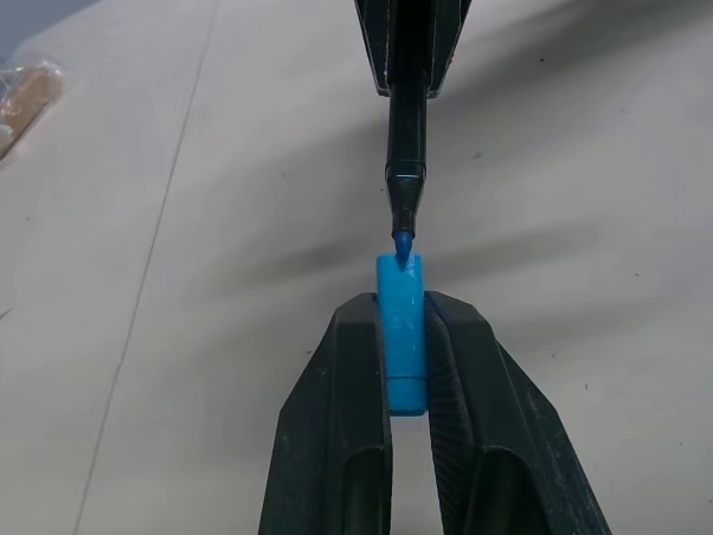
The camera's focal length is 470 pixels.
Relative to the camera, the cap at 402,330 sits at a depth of 9.2 cm.
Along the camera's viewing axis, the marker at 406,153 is 10.9 cm out.
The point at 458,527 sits 6.6 cm from the camera.
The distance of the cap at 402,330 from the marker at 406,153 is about 4.3 cm.
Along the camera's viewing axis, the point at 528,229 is 18.6 cm out.
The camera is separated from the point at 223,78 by 37.4 cm.
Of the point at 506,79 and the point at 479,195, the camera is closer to the point at 479,195.
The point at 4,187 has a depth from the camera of 43.2 cm.
